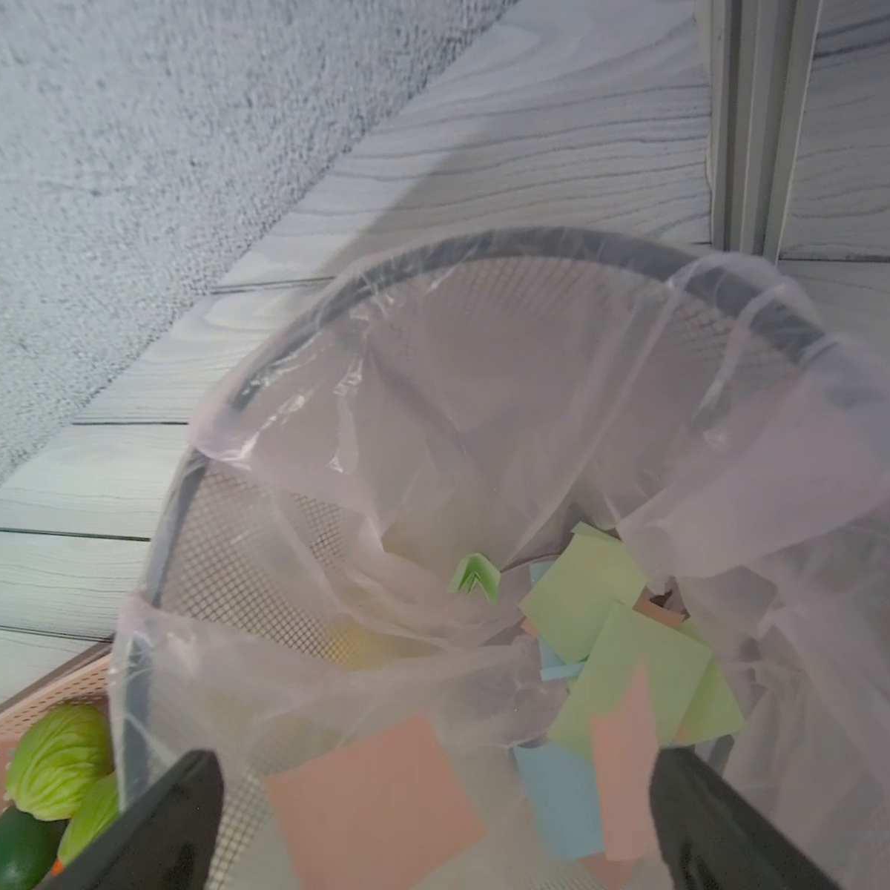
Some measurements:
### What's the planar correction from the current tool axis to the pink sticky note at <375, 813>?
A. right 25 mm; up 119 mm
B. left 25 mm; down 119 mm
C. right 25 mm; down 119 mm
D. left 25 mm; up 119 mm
B

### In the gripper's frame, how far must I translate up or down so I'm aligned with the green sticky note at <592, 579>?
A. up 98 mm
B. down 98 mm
B

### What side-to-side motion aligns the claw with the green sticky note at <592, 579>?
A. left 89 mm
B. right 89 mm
B

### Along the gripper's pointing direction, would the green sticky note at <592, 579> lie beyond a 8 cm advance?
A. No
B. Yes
B

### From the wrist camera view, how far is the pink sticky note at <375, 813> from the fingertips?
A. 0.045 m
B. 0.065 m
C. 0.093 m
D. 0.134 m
D

